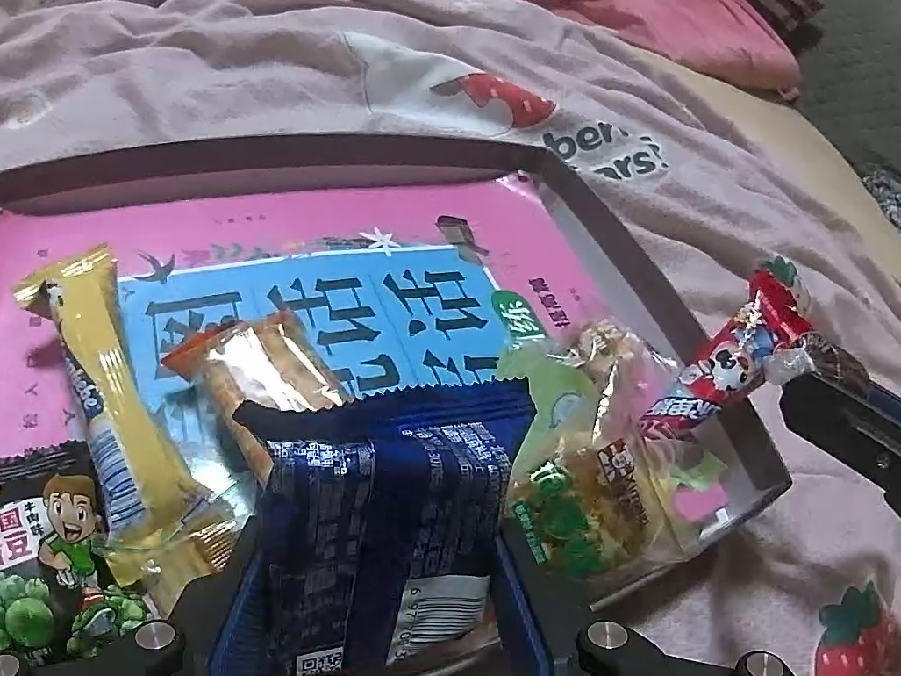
Input: If the green cracker packet located at (30,517) were slid straight toward the dark blue packet located at (386,493), would it move left or right across the image?
Output: right
Input: If the green cracker packet located at (30,517) should be pushed toward the dark blue packet located at (386,493), do the fingers go on its left or right side in the camera image?
Output: left
